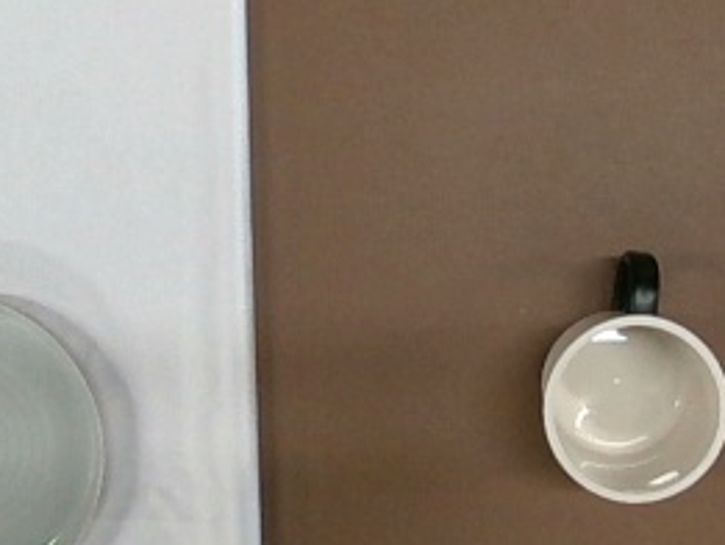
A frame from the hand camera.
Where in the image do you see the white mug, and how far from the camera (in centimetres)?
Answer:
(637,407), 61.1 cm
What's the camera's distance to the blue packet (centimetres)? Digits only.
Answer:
not in the image
